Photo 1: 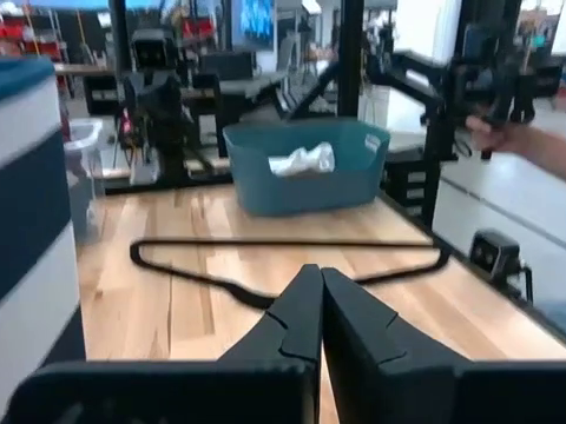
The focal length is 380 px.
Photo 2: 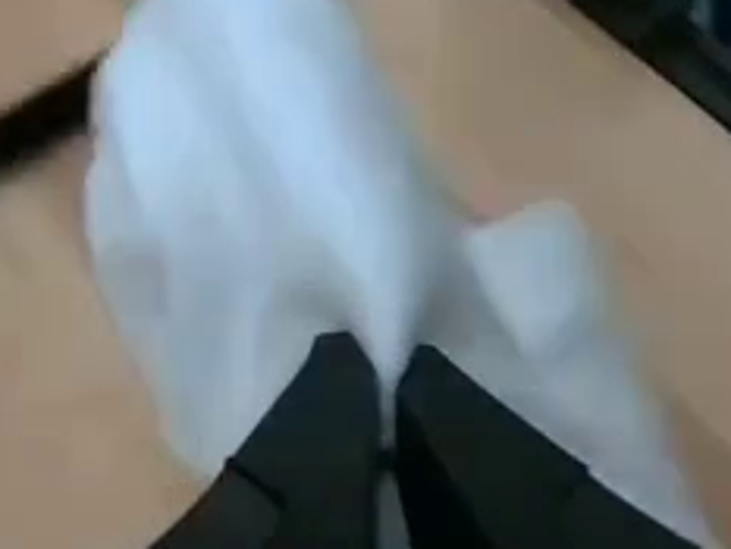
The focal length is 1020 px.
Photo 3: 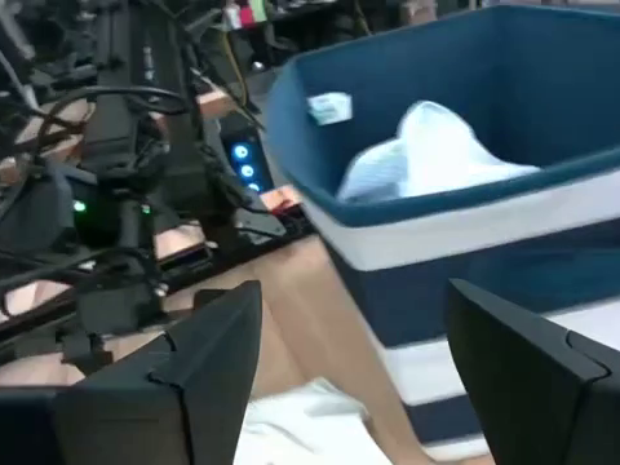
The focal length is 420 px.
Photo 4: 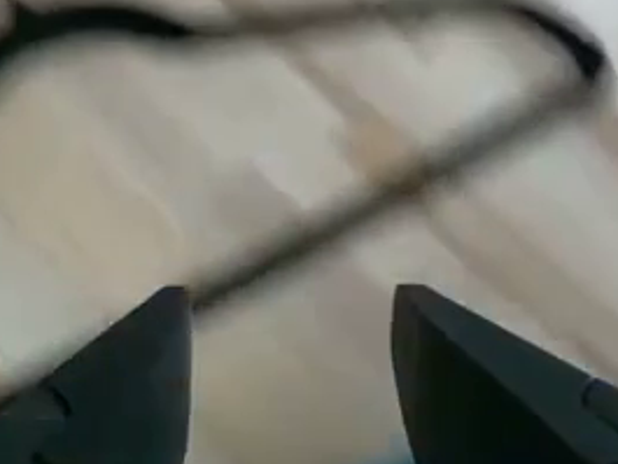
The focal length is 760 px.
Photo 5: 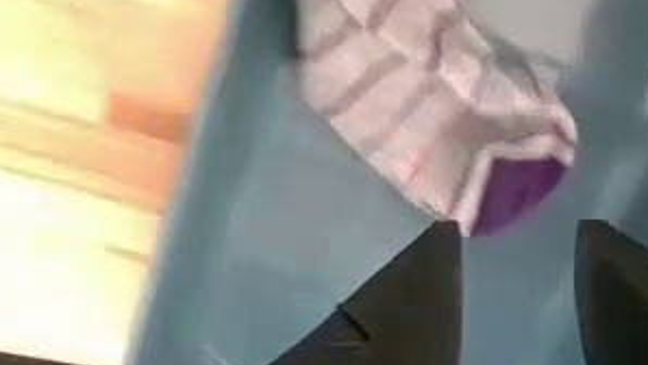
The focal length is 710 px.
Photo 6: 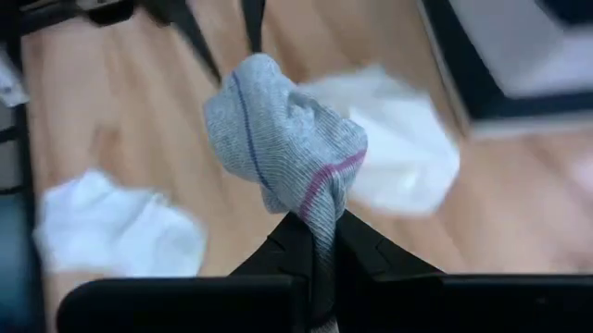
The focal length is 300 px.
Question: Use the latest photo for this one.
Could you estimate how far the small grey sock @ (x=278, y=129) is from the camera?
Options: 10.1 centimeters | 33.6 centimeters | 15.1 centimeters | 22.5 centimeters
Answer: 10.1 centimeters

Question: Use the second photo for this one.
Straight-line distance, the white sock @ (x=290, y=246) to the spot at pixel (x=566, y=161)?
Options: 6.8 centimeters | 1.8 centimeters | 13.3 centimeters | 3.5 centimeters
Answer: 13.3 centimeters

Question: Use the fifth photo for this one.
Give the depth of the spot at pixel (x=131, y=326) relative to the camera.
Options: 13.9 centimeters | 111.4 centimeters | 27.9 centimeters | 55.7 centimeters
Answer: 27.9 centimeters

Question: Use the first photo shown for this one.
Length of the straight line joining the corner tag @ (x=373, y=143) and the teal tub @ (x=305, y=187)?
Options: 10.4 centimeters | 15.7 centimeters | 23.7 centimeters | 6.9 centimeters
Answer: 15.7 centimeters

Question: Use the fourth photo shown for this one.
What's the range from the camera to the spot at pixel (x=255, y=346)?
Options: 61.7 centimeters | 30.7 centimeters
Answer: 30.7 centimeters

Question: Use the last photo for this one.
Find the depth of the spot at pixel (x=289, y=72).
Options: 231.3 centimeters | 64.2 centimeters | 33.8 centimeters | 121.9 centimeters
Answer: 33.8 centimeters

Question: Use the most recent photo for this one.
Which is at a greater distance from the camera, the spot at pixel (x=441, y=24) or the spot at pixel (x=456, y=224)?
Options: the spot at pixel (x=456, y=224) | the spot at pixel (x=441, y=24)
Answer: the spot at pixel (x=441, y=24)

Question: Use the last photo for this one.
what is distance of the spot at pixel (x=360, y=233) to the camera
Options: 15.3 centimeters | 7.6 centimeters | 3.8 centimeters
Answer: 7.6 centimeters

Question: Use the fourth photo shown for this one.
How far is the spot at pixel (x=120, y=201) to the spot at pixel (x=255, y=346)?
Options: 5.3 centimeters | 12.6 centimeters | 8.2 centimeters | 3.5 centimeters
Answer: 8.2 centimeters

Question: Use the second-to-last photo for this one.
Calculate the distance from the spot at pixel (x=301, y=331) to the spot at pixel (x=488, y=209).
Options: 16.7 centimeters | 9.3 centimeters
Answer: 9.3 centimeters

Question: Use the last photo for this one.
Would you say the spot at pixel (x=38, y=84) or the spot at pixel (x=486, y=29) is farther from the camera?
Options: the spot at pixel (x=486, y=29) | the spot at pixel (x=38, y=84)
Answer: the spot at pixel (x=38, y=84)

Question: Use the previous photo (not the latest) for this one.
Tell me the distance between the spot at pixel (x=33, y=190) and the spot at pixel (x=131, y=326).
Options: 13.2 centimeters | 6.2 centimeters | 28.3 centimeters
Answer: 6.2 centimeters

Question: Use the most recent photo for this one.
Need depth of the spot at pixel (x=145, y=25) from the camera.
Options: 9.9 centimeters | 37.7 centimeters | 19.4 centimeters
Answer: 37.7 centimeters

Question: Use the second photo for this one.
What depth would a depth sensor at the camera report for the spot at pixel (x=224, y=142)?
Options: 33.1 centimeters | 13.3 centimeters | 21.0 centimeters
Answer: 13.3 centimeters

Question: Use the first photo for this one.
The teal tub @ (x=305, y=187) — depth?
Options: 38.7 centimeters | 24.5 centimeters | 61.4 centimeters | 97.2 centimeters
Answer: 61.4 centimeters

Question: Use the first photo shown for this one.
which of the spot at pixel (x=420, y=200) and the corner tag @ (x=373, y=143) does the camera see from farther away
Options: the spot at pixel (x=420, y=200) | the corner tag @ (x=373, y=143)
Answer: the spot at pixel (x=420, y=200)

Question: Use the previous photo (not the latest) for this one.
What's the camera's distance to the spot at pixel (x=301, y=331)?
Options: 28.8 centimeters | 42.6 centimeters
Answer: 28.8 centimeters

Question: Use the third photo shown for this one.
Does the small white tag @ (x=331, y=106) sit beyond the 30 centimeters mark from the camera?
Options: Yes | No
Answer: Yes

